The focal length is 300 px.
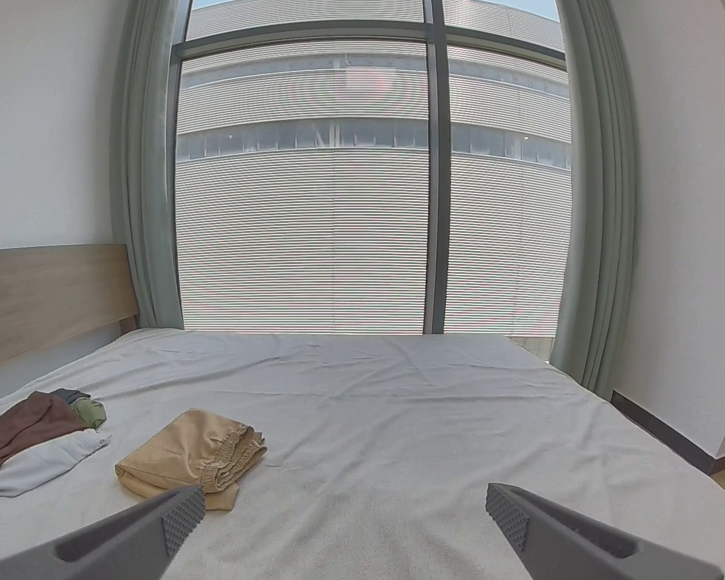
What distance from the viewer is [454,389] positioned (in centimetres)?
84.7

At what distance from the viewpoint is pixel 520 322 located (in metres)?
1.52

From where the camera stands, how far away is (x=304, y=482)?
0.45 m

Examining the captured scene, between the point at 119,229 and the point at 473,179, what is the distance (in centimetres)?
185.0

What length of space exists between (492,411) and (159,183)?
1.73m

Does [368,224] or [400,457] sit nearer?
[400,457]

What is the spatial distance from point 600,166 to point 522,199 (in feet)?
1.55

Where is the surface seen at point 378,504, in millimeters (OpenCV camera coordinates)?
(30, 334, 405)

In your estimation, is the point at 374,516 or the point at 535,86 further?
the point at 535,86

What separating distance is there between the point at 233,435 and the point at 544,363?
3.680 ft

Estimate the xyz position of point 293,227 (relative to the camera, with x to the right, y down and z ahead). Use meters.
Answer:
(-0.350, -0.327, 1.545)

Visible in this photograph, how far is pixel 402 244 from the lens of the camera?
5.200 ft

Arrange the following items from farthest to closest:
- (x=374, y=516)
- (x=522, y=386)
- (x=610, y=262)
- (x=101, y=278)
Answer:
1. (x=610, y=262)
2. (x=101, y=278)
3. (x=522, y=386)
4. (x=374, y=516)

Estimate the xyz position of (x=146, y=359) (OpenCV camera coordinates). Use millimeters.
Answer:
(-830, 247, 985)

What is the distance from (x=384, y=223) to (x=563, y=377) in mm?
1079

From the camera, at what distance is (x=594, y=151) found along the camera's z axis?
131.4 centimetres

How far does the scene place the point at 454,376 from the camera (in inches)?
37.02

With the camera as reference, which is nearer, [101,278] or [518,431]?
[518,431]

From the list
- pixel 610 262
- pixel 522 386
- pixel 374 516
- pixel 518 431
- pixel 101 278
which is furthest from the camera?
pixel 610 262

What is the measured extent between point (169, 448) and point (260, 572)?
30.6 cm

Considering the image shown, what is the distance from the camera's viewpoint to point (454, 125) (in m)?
1.44

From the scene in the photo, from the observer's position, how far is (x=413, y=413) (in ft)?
2.32

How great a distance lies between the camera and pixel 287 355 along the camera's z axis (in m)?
1.12
